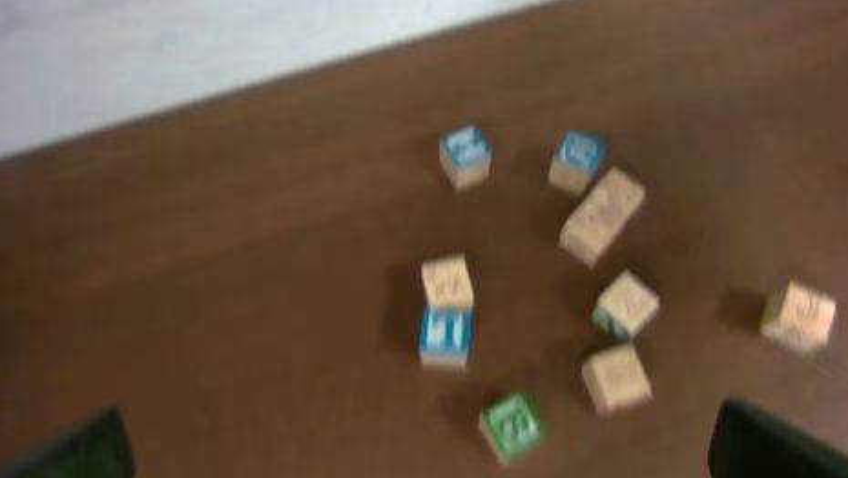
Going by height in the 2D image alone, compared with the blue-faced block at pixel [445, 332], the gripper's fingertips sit lower.
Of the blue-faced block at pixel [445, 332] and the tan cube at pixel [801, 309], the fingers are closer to the blue-faced block.
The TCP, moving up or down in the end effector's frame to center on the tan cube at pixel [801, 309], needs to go 14.9 centimeters down.
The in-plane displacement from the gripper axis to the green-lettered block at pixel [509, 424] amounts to 5.2 centimeters to the right and 19.7 centimeters down.
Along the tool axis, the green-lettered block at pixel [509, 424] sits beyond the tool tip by 20.2 centimeters.
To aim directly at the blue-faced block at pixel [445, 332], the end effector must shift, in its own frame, down.
